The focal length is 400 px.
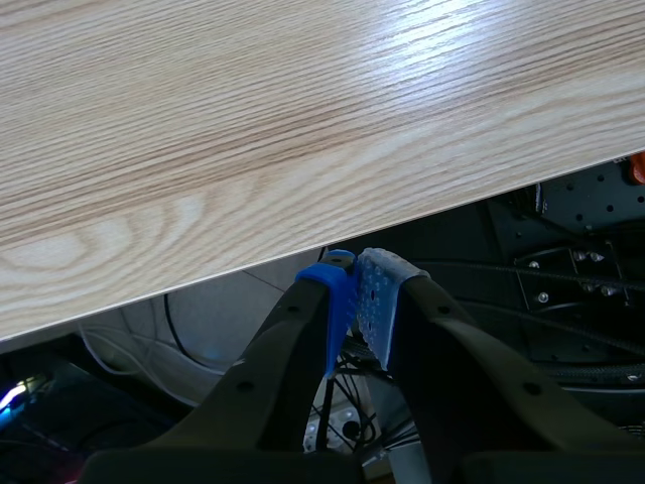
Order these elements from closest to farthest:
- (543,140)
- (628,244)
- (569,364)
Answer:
(543,140) < (569,364) < (628,244)

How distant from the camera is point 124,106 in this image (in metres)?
0.16

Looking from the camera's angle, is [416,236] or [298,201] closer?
[298,201]

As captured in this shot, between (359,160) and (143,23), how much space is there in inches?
4.17

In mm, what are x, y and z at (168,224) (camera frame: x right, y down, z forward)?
(-63, -11, 160)

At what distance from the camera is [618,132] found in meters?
0.16

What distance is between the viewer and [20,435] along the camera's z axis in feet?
2.79

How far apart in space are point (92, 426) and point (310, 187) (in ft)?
3.11

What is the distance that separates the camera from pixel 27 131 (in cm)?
16.2

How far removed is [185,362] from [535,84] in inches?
35.85

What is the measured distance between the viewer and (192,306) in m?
0.91

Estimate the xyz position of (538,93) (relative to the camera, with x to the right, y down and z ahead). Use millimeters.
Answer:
(85, -63, 157)

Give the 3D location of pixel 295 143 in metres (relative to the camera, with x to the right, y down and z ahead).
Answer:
(-0.012, -0.043, 0.159)

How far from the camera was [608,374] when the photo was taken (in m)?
0.32

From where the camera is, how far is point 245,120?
160 mm

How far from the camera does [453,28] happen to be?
15.8 cm

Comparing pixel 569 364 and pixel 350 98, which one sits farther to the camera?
pixel 569 364

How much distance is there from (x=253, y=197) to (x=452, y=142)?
82 millimetres

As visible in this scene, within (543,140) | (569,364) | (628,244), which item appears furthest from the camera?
(628,244)

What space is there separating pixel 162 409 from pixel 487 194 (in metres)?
0.91

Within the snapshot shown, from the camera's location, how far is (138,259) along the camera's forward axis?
16.0 cm

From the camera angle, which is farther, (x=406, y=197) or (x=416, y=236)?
(x=416, y=236)

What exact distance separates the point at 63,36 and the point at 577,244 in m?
0.40
